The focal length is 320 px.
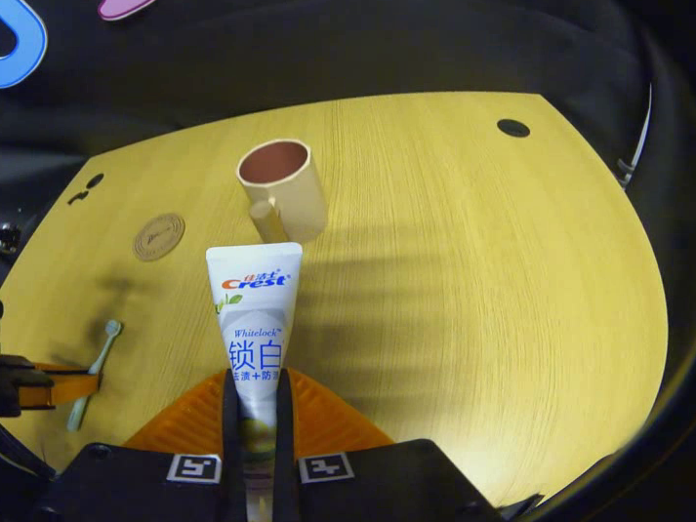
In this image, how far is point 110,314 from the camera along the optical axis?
312mm

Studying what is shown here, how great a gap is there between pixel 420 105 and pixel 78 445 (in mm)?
746

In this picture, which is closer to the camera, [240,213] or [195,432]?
[195,432]

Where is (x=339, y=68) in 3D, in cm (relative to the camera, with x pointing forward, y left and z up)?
(43.7, -1.0, 35.9)

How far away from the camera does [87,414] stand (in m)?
0.229

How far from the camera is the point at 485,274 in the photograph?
0.292 m

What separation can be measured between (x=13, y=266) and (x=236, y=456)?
79.2 centimetres

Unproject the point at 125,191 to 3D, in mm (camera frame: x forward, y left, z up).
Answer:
(472, 416, 148)

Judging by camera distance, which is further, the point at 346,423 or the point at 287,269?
the point at 287,269

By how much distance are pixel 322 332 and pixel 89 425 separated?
299 millimetres

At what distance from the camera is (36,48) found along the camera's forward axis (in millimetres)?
204

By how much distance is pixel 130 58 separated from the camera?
33.0 centimetres

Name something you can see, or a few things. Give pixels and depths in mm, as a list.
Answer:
- cup (283, 188): 277 mm
- toothbrush (111, 333): 285 mm
- desktop (506, 313): 267 mm
- coaster (159, 237): 382 mm
- toothpaste (255, 313): 124 mm

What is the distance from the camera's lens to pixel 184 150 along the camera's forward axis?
511 millimetres

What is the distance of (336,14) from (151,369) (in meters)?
0.587

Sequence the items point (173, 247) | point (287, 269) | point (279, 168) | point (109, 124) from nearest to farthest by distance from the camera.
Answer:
point (287, 269)
point (279, 168)
point (173, 247)
point (109, 124)

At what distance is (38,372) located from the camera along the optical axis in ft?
0.557

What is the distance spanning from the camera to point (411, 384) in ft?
0.802
